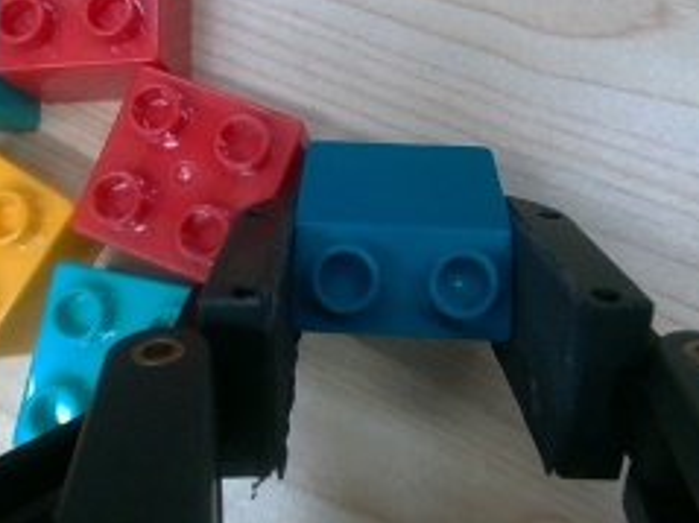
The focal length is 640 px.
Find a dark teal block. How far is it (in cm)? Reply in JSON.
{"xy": [402, 235], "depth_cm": 8.4}
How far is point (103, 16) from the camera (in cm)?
11.5
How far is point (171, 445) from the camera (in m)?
0.057
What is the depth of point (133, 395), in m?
0.063
